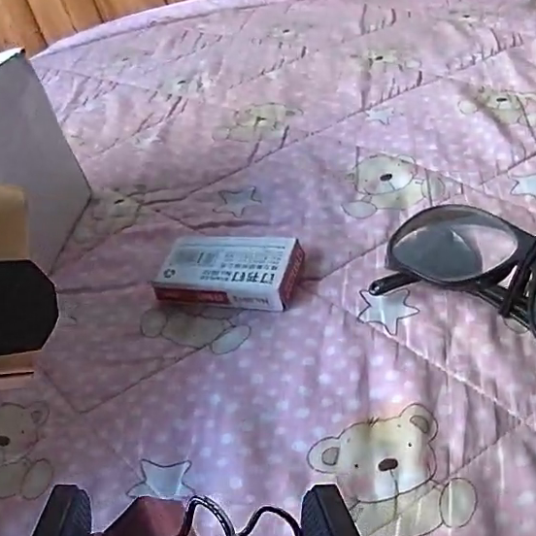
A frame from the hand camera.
Give me a length estimate for the small box at x=205, y=270.
It comes to about 72 mm.

Tell me the distance between the camera and the small box at x=205, y=270.
The small box at x=205, y=270 sits about 298 mm away.

